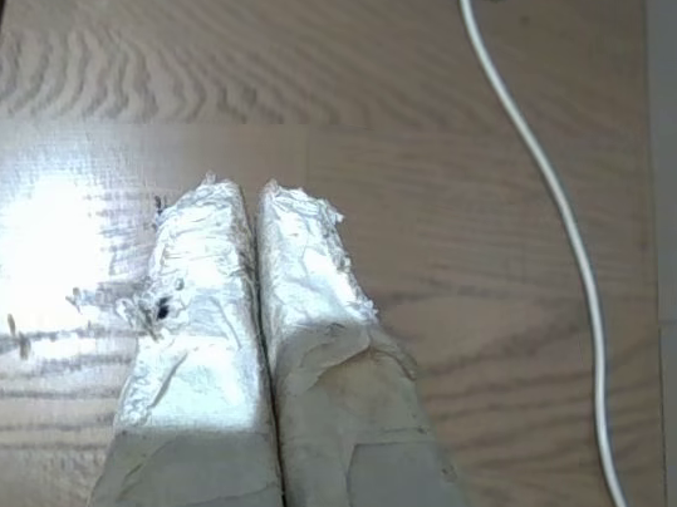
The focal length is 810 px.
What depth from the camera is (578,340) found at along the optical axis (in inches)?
26.19

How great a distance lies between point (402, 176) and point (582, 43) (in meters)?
0.186

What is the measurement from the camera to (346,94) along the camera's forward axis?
0.659 m

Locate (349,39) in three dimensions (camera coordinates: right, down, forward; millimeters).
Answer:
(6, -173, 668)

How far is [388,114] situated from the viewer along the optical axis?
2.174 ft

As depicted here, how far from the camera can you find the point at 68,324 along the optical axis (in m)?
0.592

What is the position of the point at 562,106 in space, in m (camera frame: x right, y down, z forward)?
(0.172, -0.117, 0.689)

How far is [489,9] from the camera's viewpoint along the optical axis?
27.18 inches

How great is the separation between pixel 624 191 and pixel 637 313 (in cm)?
9.6

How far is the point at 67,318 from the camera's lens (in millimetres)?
593

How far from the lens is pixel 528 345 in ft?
2.156

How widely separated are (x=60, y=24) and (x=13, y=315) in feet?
0.781

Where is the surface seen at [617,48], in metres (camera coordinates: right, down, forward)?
(0.218, -0.165, 0.706)

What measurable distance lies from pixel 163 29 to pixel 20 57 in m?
0.117

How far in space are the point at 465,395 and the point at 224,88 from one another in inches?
11.91

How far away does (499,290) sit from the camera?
25.92 inches

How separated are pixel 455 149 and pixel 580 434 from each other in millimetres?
237

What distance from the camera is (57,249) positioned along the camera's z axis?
0.599 m
